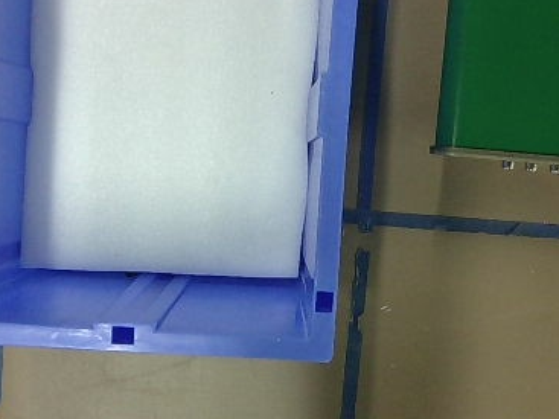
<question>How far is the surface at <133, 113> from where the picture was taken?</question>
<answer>I'd estimate 434 mm.</answer>
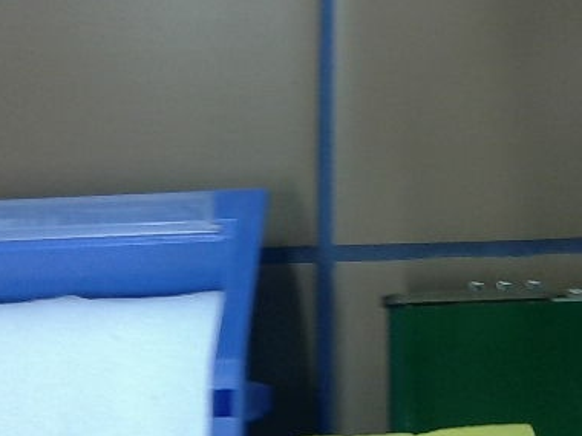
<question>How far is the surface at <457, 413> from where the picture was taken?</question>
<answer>I'd estimate 318 mm.</answer>
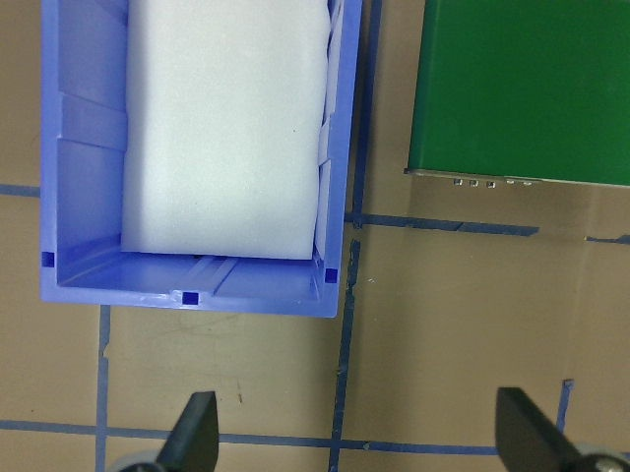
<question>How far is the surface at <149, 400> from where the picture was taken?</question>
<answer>I'd estimate 462 mm.</answer>
